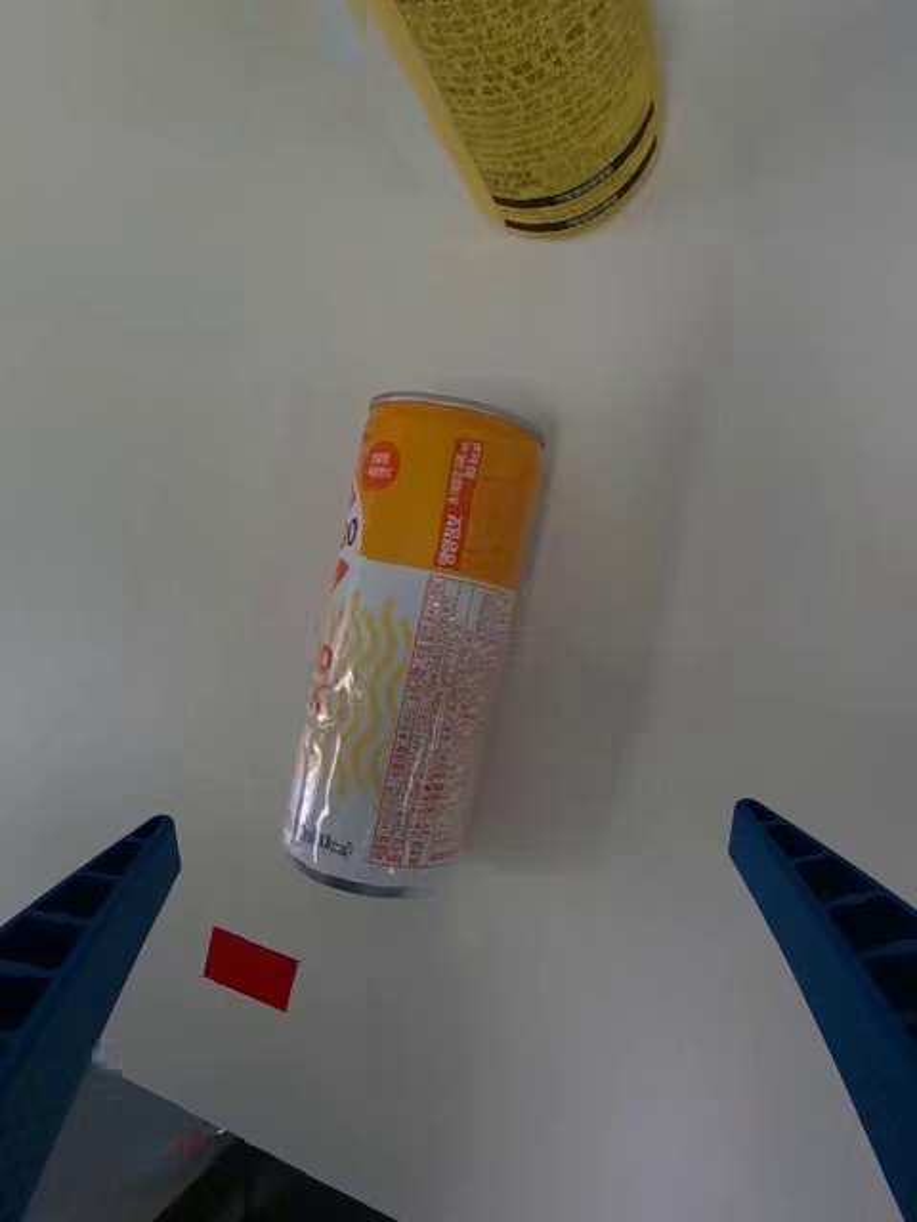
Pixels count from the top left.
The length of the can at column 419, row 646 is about 0.131 m.
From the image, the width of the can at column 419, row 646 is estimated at 0.052 m.
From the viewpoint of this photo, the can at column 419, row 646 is 0.195 m away.
